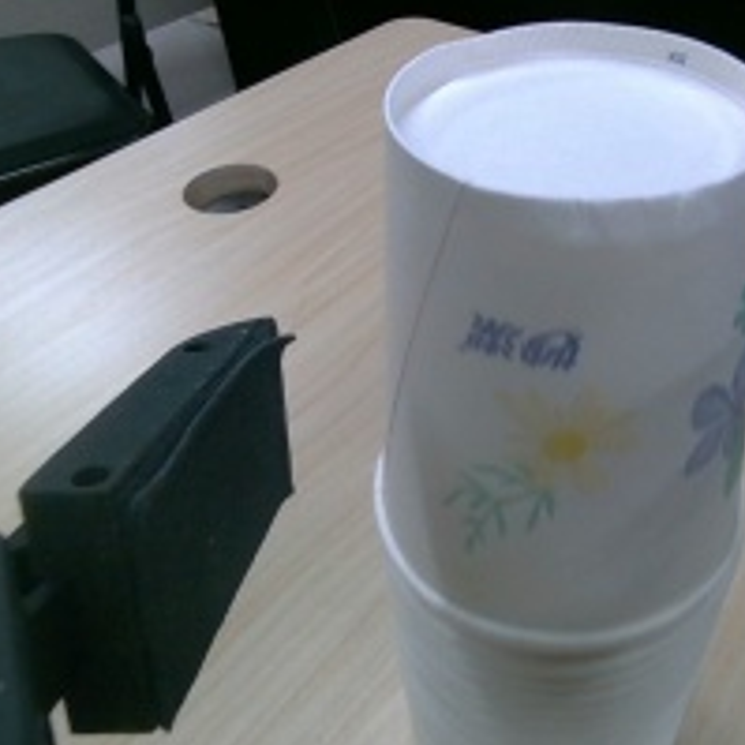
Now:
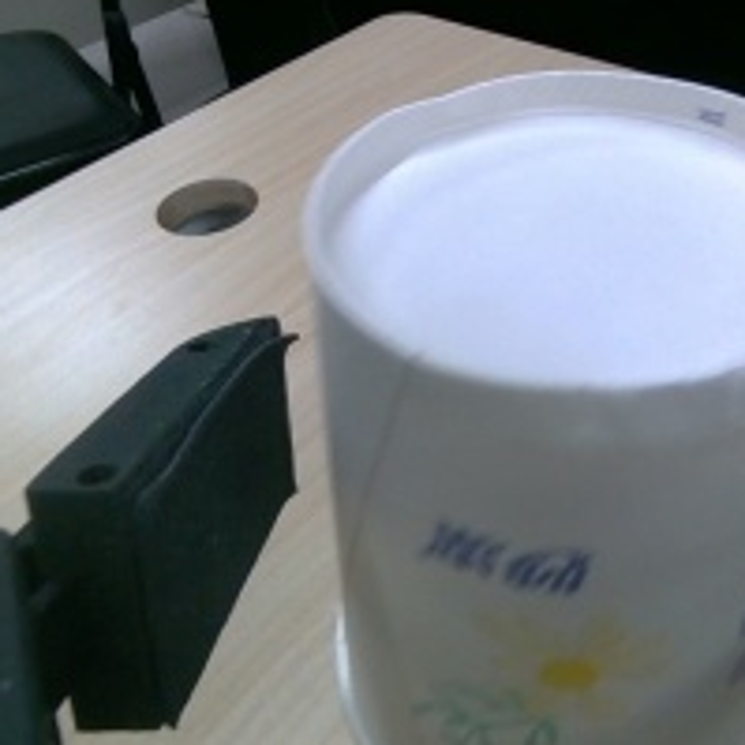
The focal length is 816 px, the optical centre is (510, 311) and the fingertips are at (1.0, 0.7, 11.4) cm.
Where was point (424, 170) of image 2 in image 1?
[462, 90]
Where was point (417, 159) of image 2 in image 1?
[456, 82]
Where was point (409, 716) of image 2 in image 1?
[443, 508]
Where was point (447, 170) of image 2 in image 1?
[478, 91]
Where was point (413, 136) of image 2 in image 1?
[454, 66]
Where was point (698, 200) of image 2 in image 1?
[660, 117]
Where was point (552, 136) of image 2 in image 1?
[557, 71]
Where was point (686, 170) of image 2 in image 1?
[657, 94]
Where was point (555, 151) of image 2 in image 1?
[559, 80]
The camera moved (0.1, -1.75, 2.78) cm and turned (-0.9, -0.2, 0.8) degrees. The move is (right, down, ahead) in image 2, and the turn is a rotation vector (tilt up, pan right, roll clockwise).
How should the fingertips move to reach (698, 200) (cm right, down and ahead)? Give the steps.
In image 1: (660, 117)
Lens distortion: small
With the camera's turn undone = (660, 117) rotated by (0.9, 0.2, -0.8) degrees = (661, 101)
Disparity in y = 101 - 200 = -99 px
Pixels from centre = 101 - 311 = -210 px
Depth = (focal length * move down - pixels from centre * move ahead) / disparity = (816 * (-1.75) - (-210) * 2.78) / (-99) = (-1428 - (-583.8)) / (-99) = -844.2 / (-99) = 8.5 cm
Right of the camera = (x - centre x) * depth / focal length = (698 - 510) * 8.5 / 816 = 2.0 cm
Down from the camera = (y - centre y) * depth / focal length = (200 - 311) * 8.5 / 816 = -1.2 cm
From the fingertips = (right, down, depth) - fingertips = (2.0, -1.2, 8.5) - (1.0, 0.7, 11.4) = (1.0, -1.9, -2.9) cm
Between the fingers? no
